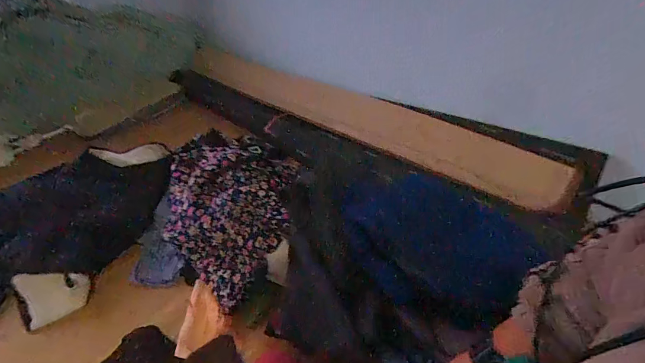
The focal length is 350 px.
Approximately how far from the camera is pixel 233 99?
123.2 cm

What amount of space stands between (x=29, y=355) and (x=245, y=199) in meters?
0.579

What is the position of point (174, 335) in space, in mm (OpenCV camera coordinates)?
(-345, 359, 809)

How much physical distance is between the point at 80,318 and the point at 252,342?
0.434 m

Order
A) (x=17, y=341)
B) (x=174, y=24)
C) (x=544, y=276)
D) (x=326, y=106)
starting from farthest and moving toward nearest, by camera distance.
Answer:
(x=326, y=106) → (x=174, y=24) → (x=17, y=341) → (x=544, y=276)

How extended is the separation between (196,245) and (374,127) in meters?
0.682

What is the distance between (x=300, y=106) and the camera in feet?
4.023

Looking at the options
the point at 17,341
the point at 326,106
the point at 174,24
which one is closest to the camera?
the point at 17,341

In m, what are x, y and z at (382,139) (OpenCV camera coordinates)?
(0.213, -0.148, 1.234)

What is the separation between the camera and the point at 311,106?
120.8cm

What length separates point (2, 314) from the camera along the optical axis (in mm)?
779

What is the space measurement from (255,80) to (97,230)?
0.638 meters

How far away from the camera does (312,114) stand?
4.114 ft

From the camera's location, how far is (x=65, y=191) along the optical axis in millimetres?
873

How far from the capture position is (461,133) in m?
0.975

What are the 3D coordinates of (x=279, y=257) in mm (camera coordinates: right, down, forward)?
(-105, 183, 838)

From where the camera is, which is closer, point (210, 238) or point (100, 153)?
point (210, 238)

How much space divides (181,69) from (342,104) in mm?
536

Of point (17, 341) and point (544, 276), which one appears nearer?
point (544, 276)

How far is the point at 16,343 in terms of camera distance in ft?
2.520

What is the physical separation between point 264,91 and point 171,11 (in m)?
0.386

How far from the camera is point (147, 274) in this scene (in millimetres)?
888

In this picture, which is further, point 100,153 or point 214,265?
point 100,153
